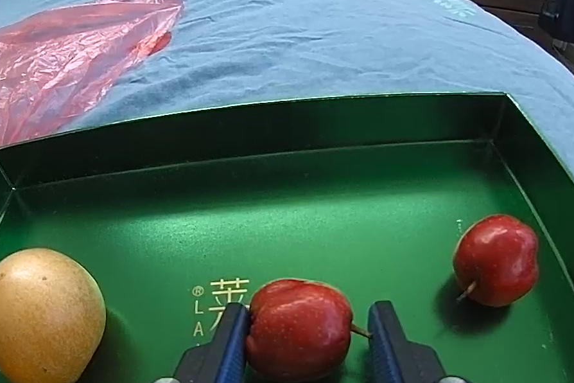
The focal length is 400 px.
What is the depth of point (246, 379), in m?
0.124
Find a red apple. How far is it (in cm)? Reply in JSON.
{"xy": [298, 328], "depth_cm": 10.5}
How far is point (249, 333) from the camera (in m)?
0.112
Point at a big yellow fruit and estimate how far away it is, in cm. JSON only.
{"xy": [42, 319], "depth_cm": 10.1}
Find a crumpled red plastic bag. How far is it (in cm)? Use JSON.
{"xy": [23, 68], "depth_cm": 29.7}
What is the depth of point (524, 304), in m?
0.138
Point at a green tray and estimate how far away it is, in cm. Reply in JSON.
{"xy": [254, 164], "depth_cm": 19.6}
